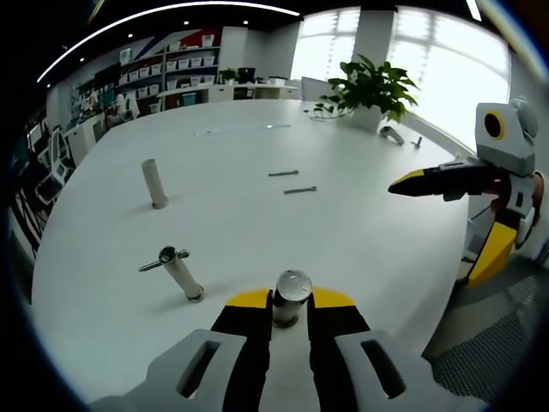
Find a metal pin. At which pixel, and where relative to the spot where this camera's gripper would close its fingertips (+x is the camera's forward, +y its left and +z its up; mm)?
[292,287], offset (-21, 1, 15)

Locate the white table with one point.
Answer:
[258,232]

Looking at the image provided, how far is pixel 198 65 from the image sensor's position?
3174 mm

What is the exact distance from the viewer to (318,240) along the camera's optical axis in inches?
7.94

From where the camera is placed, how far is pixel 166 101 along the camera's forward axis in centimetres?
333.5

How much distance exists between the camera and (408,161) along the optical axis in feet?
1.62

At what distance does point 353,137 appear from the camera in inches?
21.83

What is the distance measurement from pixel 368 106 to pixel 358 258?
67.5cm

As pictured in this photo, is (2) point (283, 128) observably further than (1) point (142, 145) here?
Yes

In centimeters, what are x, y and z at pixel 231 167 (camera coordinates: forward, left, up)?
(29.6, 9.6, 7.3)

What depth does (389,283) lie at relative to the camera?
0.541 ft

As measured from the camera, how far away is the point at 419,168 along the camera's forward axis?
47.5 centimetres

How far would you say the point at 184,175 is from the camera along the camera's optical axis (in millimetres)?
265

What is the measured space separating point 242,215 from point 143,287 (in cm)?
14.4

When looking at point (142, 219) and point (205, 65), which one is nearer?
point (142, 219)

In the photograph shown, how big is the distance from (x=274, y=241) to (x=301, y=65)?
433.8 centimetres

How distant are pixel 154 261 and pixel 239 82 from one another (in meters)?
3.76

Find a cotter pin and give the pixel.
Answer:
(150, 266)

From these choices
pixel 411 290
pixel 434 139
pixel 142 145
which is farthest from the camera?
pixel 434 139

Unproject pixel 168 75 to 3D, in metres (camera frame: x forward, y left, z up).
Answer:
(2.962, 3.082, 3.489)
